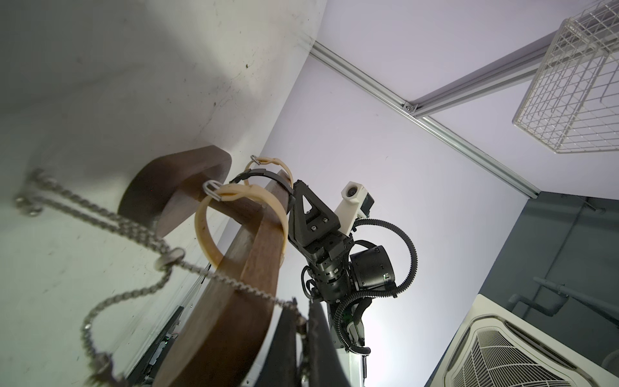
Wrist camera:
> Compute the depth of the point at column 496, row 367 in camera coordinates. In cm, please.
160.3
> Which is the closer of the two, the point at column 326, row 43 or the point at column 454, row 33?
point at column 454, row 33
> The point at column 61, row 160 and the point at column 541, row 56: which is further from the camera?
point at column 541, row 56
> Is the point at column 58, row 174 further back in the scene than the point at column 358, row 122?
no
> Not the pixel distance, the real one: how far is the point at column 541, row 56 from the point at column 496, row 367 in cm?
216.4
